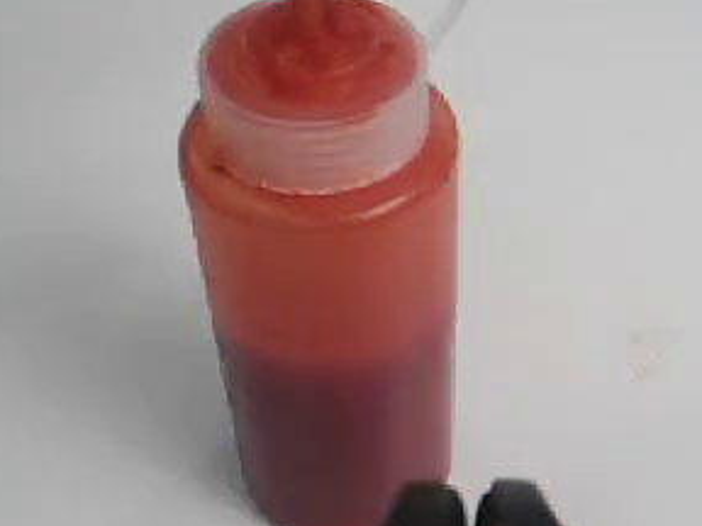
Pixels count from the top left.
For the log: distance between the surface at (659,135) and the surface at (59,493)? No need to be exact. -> About 31 cm
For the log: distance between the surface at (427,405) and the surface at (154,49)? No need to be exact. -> About 31 cm
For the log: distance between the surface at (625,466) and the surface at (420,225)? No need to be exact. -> About 17 cm
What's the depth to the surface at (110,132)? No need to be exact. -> About 57 cm
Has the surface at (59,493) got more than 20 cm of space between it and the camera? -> Yes
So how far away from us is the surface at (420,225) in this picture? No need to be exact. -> About 29 cm
